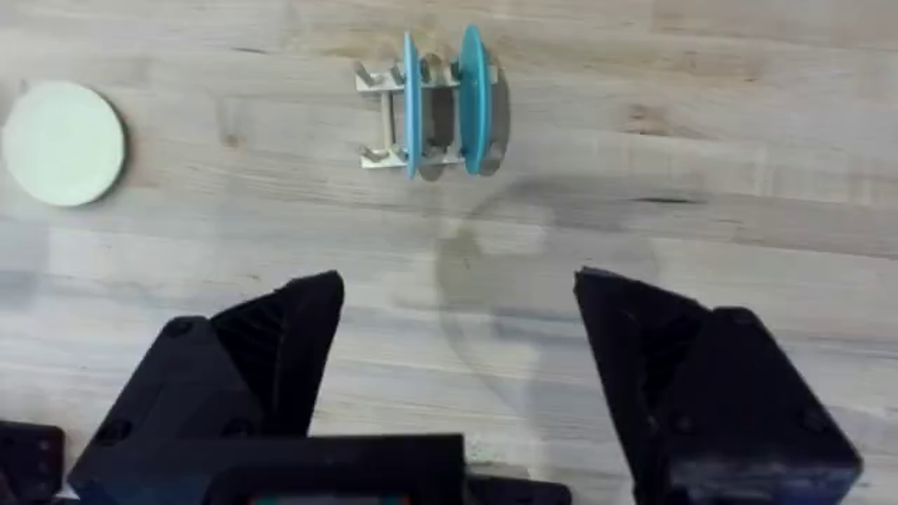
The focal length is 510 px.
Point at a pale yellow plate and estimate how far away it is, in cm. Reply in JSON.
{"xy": [63, 135], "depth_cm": 48.4}
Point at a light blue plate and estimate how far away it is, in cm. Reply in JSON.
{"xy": [413, 63], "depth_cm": 36.8}
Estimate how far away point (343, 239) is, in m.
0.483
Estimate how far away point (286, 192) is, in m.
0.483
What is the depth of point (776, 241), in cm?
46.9
